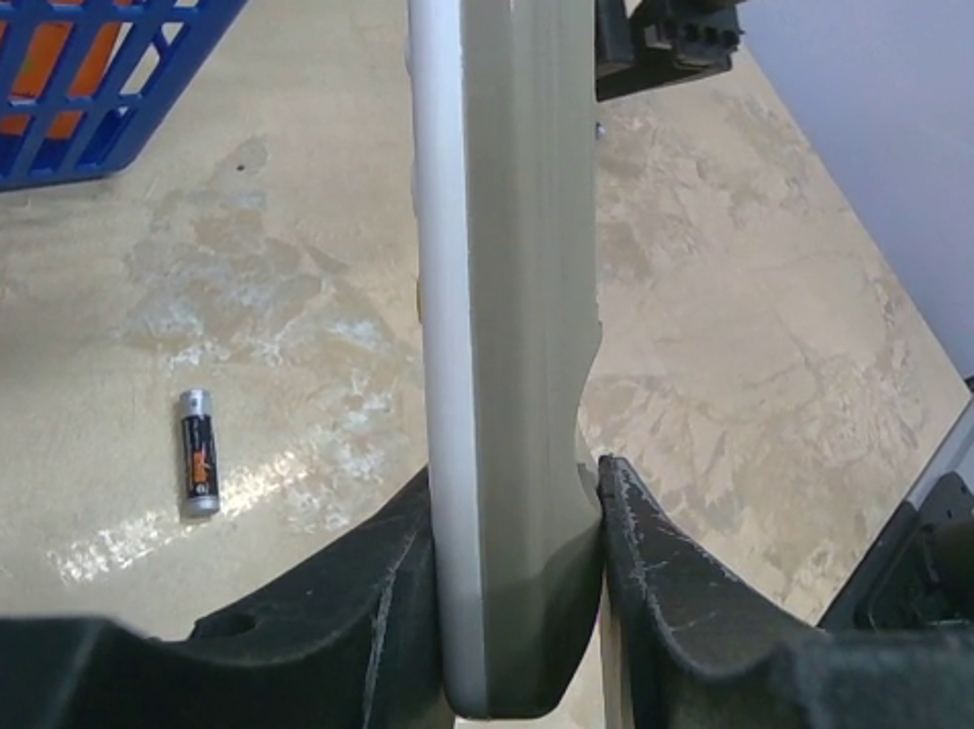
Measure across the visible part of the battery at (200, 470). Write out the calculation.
True size ≈ 4.3 cm
Endpoints: (197, 388), (202, 515)
Apparent size = sqrt((202 - 197)^2 + (515 - 388)^2) = 127 px
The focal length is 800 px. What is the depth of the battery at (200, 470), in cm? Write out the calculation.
Depth = focal length * true size / apparent size = 800 * 4.3 / 127 = 27.1 cm
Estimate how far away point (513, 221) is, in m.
0.09
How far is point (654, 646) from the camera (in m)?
0.06
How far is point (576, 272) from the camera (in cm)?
9.7
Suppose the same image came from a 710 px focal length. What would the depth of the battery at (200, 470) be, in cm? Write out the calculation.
Depth = focal length * true size / apparent size = 710 * 4.3 / 127 = 24.0 cm
